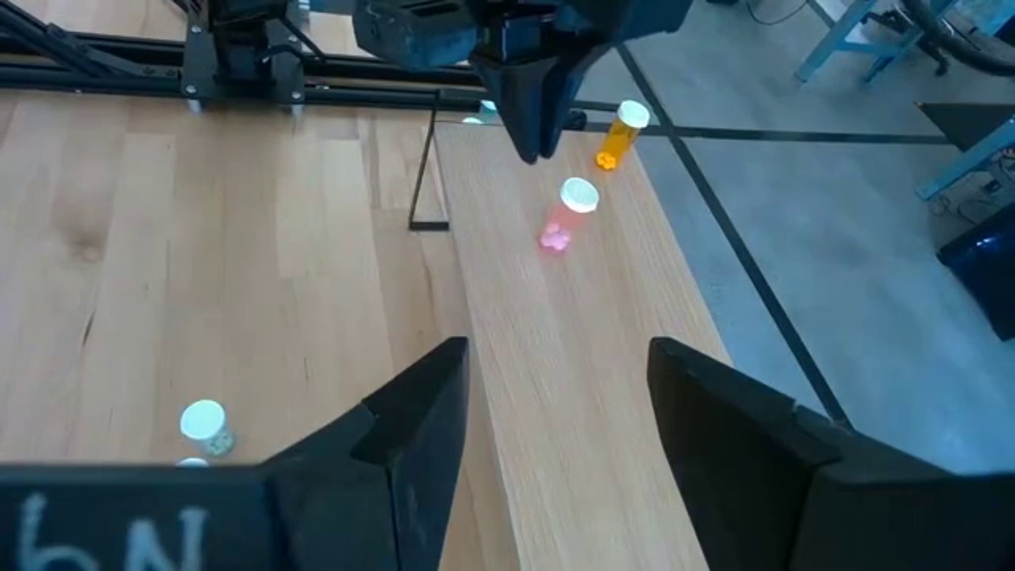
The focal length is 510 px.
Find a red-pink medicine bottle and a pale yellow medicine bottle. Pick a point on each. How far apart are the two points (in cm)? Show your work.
Red-pink medicine bottle: pixel (579, 195), depth: about 36.0 cm
Pale yellow medicine bottle: pixel (631, 113), depth: about 43.3 cm
Difference across the image: about 10.0 cm
Depth difference = 43.3 - 36.0 = 7.3 cm
Total distance = sqrt(difference across the image^2 + depth difference^2) = sqrt(10.0^2 + 7.3^2) = 12.4 cm
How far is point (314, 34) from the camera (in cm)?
68.6
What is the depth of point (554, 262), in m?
0.395
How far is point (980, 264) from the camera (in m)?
2.246
